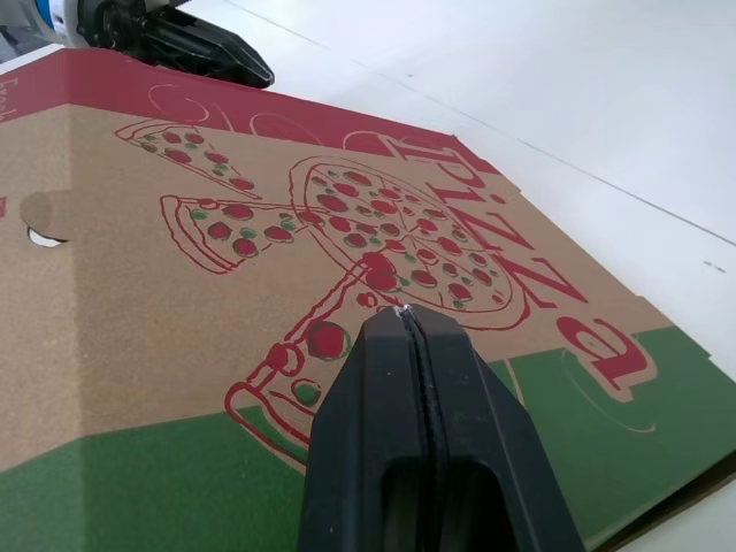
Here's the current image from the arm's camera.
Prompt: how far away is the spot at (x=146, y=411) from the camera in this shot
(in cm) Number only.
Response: 7.6

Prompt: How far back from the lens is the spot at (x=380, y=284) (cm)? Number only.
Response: 12.8

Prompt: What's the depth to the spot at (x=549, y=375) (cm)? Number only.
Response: 12.6

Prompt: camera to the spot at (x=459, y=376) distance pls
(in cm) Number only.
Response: 6.8

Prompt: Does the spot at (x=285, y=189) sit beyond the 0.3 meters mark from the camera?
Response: No.

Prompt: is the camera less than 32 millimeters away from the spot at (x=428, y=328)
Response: No.

